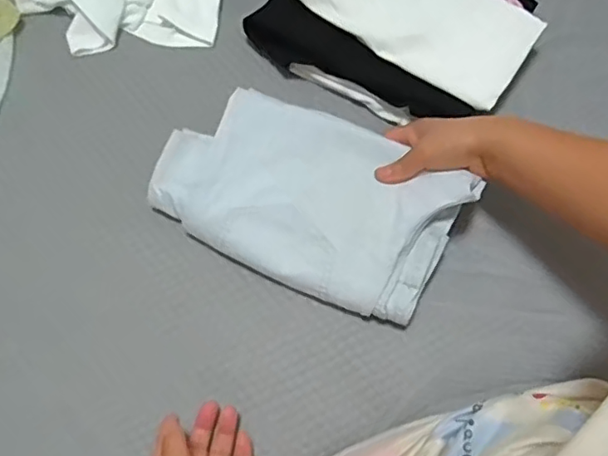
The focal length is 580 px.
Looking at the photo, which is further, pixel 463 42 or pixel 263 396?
pixel 463 42

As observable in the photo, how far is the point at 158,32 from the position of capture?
680 mm

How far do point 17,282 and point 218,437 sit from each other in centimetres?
25.2

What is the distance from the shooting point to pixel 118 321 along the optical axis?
57.4 cm

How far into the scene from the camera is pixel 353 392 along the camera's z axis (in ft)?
1.811

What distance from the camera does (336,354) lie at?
559 millimetres

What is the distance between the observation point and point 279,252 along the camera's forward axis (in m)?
0.554

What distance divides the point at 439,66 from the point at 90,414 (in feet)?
1.585

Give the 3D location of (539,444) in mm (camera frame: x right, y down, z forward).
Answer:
(156, 143, 378)

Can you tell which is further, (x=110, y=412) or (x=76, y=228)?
(x=76, y=228)

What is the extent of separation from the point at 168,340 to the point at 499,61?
443 mm

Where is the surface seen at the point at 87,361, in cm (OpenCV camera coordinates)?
(-20.0, 12.5, 56.1)

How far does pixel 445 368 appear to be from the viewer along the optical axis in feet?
1.810

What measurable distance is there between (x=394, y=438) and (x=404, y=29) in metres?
0.412

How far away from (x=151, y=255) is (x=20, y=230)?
13.6 cm

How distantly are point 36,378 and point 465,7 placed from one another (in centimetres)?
57.0

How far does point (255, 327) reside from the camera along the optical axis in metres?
0.569

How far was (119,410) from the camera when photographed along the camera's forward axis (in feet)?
1.793

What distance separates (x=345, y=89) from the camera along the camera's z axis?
63.5cm

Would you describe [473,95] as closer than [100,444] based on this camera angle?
No

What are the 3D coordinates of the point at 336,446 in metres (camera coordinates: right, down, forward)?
(0.032, 0.202, 0.543)
